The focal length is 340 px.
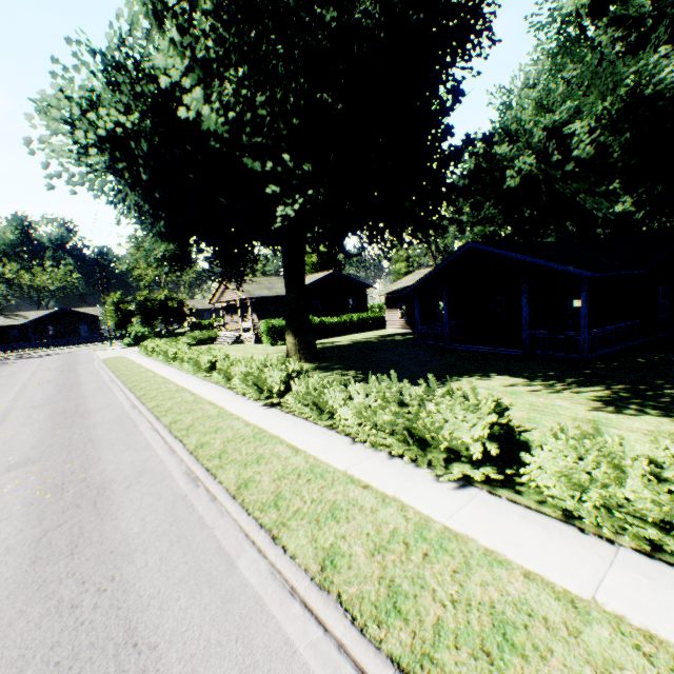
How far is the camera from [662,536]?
4.36 metres

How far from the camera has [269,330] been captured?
2944cm

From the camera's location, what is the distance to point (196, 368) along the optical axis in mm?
18062

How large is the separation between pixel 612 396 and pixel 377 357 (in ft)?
36.6

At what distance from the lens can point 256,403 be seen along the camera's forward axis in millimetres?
11812

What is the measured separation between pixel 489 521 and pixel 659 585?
1758 millimetres

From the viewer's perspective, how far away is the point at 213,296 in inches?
1503

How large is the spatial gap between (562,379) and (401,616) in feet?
36.1

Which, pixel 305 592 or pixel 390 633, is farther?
pixel 305 592

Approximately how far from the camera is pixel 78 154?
1334 cm

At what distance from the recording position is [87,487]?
23.3 feet

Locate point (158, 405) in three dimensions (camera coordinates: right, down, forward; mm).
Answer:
(-6725, 2599, 12695)

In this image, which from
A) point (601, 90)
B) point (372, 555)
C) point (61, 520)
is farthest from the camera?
point (601, 90)

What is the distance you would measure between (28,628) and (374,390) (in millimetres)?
6376

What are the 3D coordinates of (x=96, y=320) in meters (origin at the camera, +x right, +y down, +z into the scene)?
(-48.42, -3.28, 67.81)

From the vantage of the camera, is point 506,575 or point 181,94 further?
point 181,94

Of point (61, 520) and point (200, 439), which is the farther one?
point (200, 439)

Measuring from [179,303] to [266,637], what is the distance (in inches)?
1924

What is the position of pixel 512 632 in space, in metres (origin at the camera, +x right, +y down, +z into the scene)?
(1.69, 2.84, 3.24)

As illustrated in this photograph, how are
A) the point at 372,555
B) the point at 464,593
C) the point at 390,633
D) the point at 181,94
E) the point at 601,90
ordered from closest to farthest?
1. the point at 390,633
2. the point at 464,593
3. the point at 372,555
4. the point at 181,94
5. the point at 601,90

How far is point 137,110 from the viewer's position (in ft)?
48.2

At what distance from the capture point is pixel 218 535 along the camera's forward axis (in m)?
5.21

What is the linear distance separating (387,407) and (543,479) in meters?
3.29
